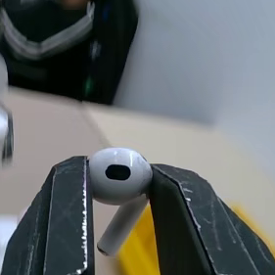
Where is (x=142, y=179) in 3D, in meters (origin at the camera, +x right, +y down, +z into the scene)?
(0.001, 0.011, 0.097)

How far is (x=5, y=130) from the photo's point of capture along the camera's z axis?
0.140 meters

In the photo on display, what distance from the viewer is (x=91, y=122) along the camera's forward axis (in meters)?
0.753

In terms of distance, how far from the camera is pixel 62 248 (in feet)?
0.197

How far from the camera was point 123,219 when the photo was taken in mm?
110

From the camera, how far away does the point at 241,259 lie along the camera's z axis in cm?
6.3

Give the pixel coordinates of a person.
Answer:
(63,19)

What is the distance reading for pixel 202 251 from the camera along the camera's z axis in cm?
6.4

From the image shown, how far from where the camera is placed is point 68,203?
0.070 meters

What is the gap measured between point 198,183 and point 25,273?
0.130 ft

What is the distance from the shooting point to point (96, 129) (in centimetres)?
73.3

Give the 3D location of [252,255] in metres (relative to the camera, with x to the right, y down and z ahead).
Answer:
(0.018, 0.019, 0.065)
